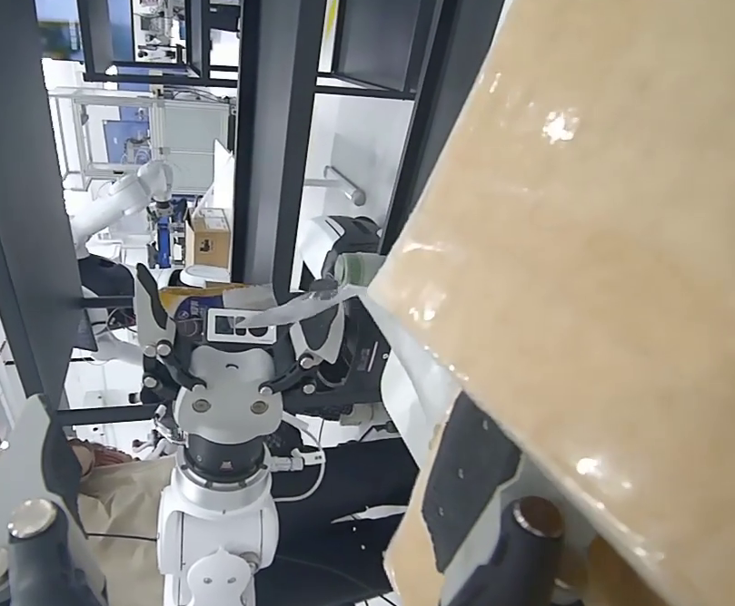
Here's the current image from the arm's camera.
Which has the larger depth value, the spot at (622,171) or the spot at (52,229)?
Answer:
The spot at (52,229).
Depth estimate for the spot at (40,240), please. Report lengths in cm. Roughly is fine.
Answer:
Approximately 54 cm.
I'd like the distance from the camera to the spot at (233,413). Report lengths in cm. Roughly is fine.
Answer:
Approximately 30 cm.
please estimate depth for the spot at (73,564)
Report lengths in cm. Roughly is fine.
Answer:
Approximately 6 cm.
